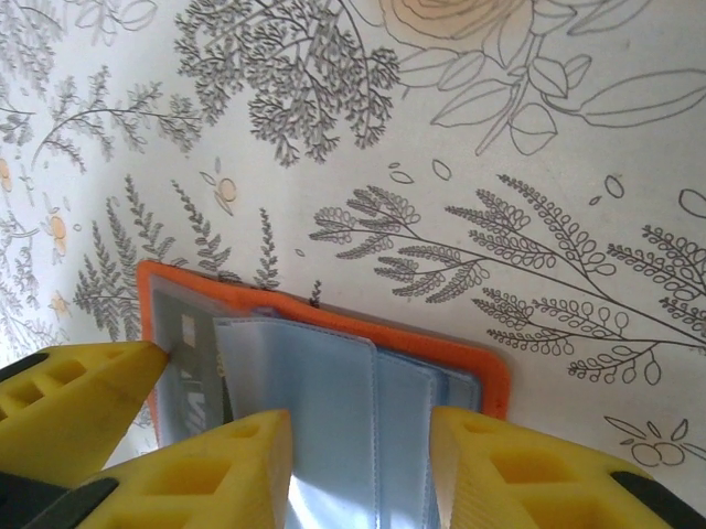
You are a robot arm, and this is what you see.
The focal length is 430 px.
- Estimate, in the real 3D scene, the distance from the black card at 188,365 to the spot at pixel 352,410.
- approx. 7.3 centimeters
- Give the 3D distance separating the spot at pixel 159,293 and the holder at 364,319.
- approx. 9.0 centimeters
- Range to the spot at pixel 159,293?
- approx. 16.5 centimeters
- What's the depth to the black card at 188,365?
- approx. 16.0 centimeters
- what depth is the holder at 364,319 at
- approx. 11.9 centimeters
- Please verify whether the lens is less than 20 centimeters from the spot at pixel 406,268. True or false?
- true
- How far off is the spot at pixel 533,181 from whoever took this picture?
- approx. 8.8 centimeters
